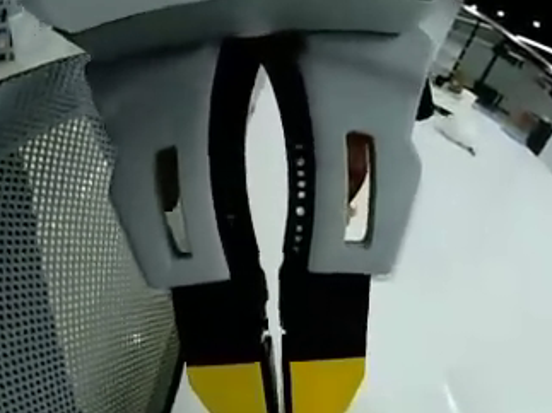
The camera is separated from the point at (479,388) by 23 centimetres.
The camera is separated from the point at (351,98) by 7 centimetres.
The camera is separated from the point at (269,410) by 9 centimetres.
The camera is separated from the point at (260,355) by 9 centimetres.
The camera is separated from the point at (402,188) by 8 centimetres.
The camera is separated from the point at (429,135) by 74 centimetres.
